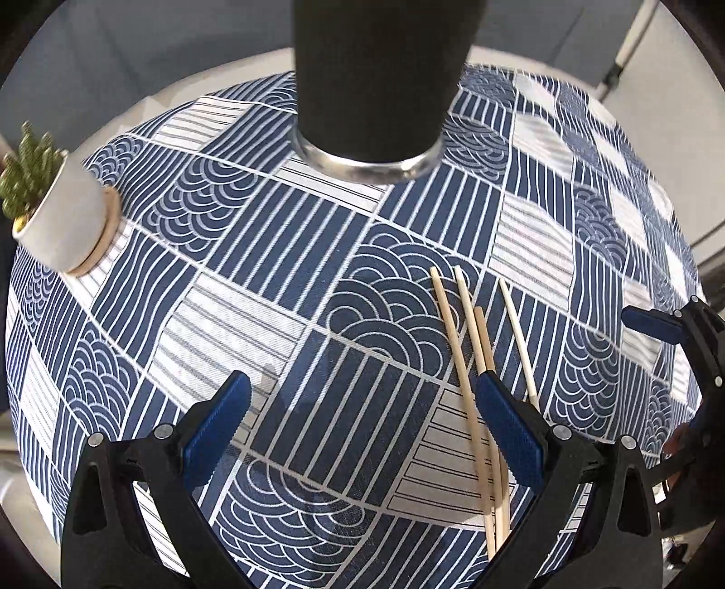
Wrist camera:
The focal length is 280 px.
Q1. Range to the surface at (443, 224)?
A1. 15.2 centimetres.

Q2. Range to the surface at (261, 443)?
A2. 10.5 centimetres.

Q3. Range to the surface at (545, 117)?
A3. 21.9 centimetres.

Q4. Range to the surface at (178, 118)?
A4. 17.3 centimetres.

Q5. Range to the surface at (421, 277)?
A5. 14.0 centimetres.

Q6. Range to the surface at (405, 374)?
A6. 12.2 centimetres.

